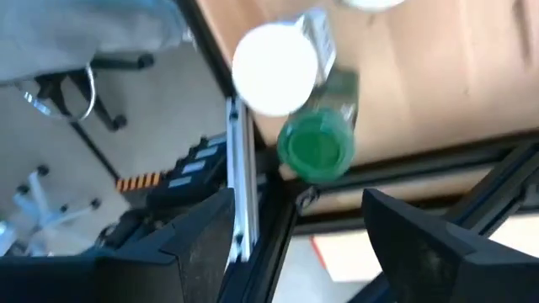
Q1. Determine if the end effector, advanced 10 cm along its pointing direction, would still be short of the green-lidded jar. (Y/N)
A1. N

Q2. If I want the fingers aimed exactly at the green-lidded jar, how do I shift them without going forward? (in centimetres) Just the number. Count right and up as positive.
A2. [+1.3, +0.5]

